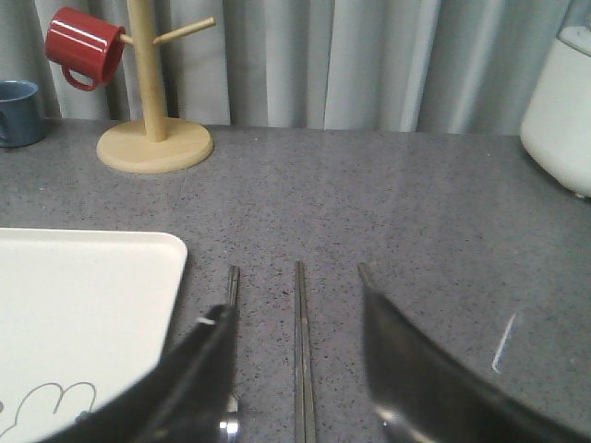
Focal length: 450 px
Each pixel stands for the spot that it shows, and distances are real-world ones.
(1) Compute the norm of the vector from pixel (243,15) to pixel (417,199).
Solution: Somewhere around 348 mm.
(2) Can you see whether pixel (555,285) or pixel (417,199) is farther from the camera?
Solution: My answer is pixel (417,199).
(3) Where along the depth axis is pixel (587,389), counting from the camera?
Solution: Maybe 339 mm.
(4) pixel (243,15) further than 1000 mm from cam
Solution: no
(5) At what distance from the camera does pixel (579,274) appear?
Solution: The camera is 448 mm from pixel (579,274).
(6) what depth is pixel (45,403) at
Solution: 308 mm or so.
(7) Give the depth of pixel (538,257) relative to the camera.
Solution: Looks like 466 mm.
(8) I'm wondering how far pixel (555,285) is from pixel (579,274).
Solution: Straight line: 37 mm.
